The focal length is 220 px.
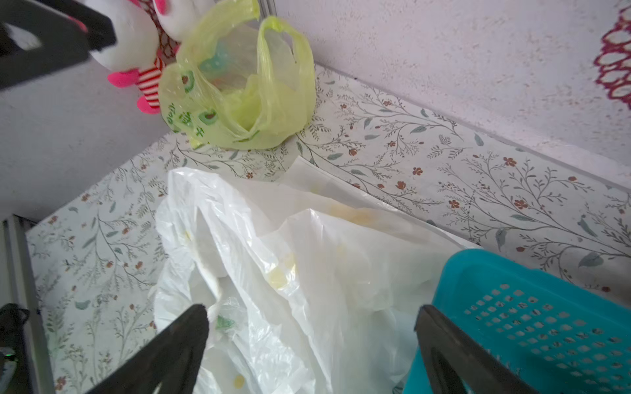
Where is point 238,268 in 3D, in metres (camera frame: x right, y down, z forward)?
(-0.064, 0.060, 0.189)

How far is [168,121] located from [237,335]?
1.118 ft

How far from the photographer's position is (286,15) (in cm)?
59.7

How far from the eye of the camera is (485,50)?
360 millimetres

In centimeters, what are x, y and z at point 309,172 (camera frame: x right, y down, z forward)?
(-0.5, -3.7, 41.4)

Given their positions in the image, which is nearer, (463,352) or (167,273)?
(463,352)

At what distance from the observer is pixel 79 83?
43.8 centimetres

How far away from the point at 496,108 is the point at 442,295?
38.1 centimetres

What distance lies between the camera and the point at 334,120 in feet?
1.553

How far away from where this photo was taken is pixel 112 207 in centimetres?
43.7

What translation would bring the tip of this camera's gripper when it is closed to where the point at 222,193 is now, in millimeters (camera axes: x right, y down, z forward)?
(-81, -51, 103)

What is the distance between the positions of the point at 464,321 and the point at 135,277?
474 mm

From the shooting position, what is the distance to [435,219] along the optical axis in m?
0.336

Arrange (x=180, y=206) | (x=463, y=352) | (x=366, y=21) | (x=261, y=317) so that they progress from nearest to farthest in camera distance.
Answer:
1. (x=463, y=352)
2. (x=261, y=317)
3. (x=180, y=206)
4. (x=366, y=21)

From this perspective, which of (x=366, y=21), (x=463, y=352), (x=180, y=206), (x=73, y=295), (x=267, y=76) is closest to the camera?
(x=463, y=352)

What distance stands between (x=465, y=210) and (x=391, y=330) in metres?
0.204

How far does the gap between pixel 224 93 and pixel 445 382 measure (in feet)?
1.427

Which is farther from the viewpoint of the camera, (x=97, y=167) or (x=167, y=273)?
(x=97, y=167)

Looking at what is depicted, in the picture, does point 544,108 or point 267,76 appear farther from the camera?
point 544,108

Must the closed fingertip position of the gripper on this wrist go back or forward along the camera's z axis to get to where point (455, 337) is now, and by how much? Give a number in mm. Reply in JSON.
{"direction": "back", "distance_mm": 22}

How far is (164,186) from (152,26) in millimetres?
289

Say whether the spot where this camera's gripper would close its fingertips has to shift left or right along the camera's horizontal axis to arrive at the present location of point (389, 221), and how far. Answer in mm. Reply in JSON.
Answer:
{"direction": "right", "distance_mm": 120}

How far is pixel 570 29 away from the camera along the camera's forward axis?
11.40 inches

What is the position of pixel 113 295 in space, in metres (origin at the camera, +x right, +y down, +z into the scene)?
(-0.312, 0.150, 0.345)

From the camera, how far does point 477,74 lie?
388mm

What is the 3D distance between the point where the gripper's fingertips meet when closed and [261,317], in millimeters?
107

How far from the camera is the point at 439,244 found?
29.8 cm
